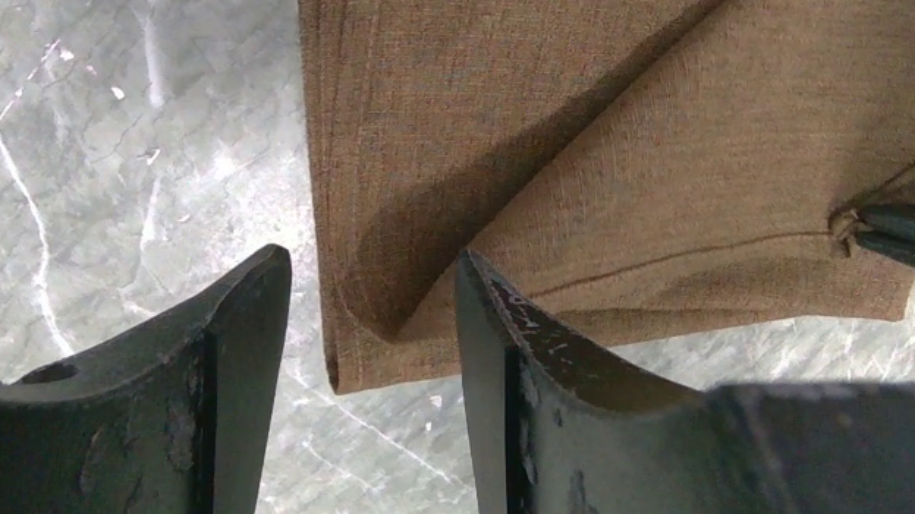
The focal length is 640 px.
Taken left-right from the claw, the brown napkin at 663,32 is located 9.1 cm to the right.
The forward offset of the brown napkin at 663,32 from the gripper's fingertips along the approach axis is 8.6 cm.
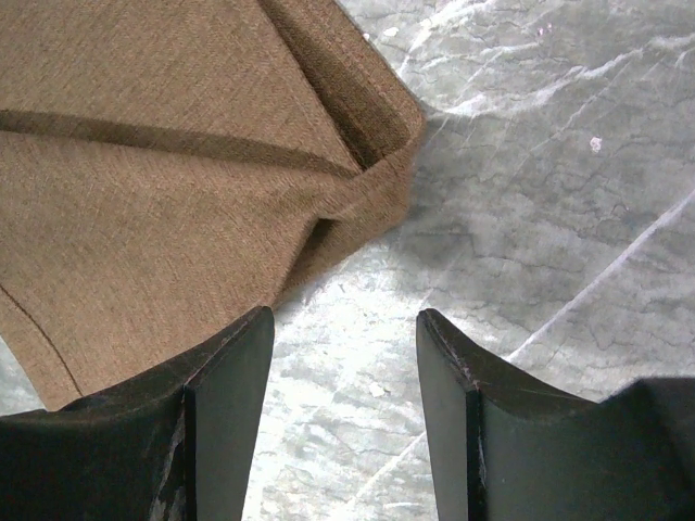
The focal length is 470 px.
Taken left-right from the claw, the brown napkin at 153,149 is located 9.1 cm to the left.
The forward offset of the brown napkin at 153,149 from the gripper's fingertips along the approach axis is 9.6 cm.
